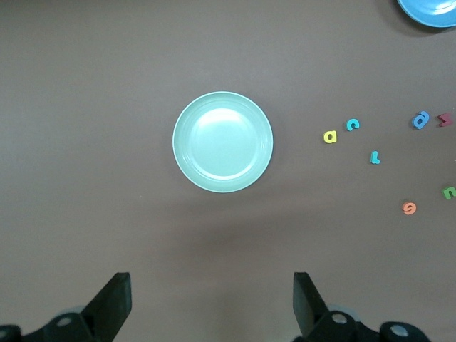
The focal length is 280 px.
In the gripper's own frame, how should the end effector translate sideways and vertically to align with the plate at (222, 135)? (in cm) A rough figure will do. left 1cm, up 10cm
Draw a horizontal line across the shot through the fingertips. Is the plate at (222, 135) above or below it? above
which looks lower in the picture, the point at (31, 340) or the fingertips the point at (31, 340)
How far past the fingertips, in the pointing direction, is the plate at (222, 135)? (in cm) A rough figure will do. ~41cm
